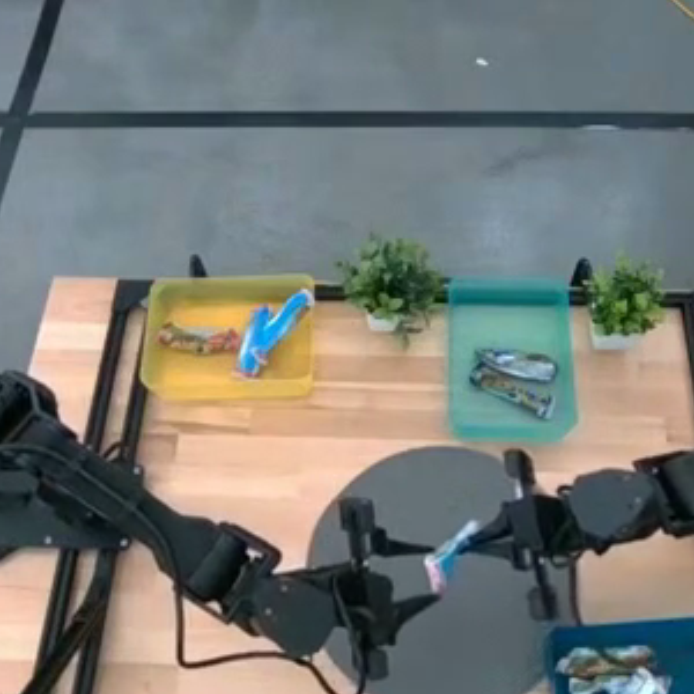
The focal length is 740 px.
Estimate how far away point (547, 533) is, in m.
0.720
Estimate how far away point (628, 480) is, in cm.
67.6
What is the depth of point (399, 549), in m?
0.762
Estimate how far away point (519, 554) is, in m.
0.782
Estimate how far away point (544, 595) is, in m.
0.746
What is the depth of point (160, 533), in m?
0.672
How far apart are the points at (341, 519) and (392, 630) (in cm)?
12.3
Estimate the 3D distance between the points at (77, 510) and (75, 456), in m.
0.273
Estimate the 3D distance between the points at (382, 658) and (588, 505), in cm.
25.5
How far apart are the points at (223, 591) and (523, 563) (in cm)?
30.8
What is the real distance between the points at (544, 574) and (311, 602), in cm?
26.7
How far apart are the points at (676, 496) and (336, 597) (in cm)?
34.7
